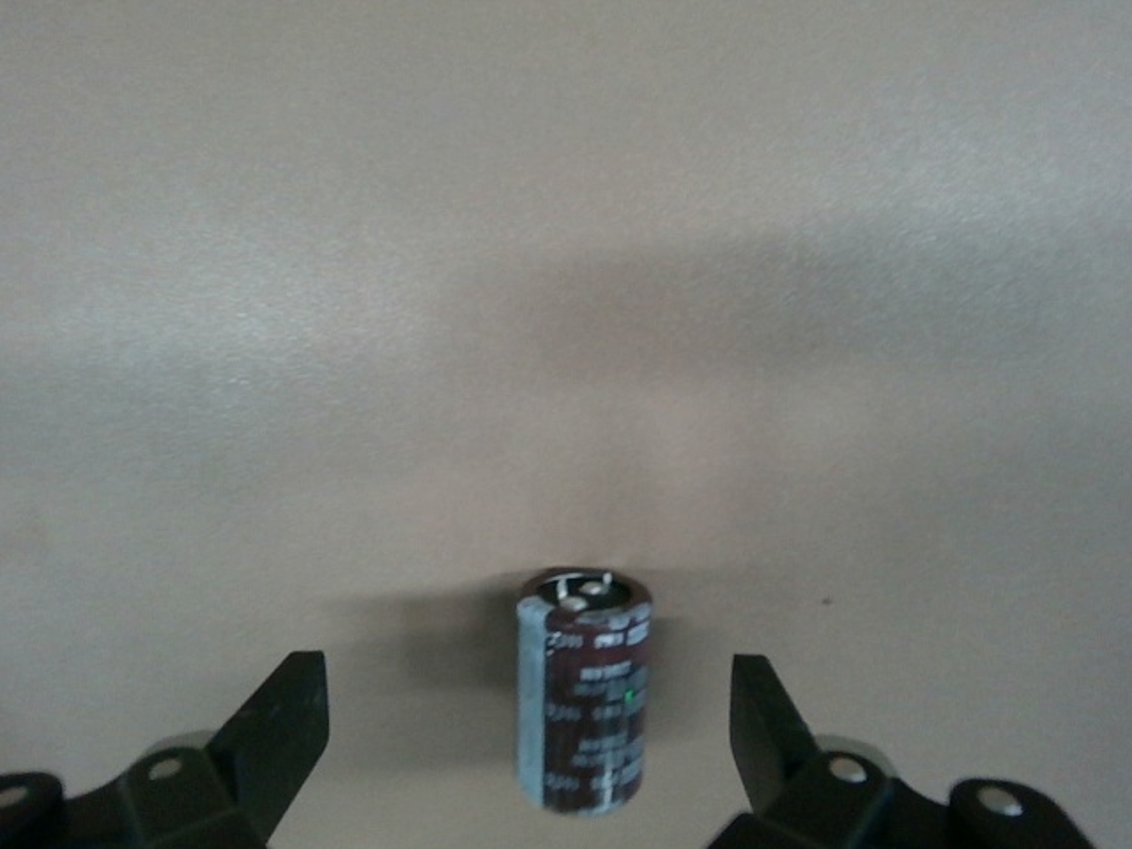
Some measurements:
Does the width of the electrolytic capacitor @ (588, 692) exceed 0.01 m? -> Yes
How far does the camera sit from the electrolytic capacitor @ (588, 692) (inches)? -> 5.6
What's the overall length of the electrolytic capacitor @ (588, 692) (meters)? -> 0.052
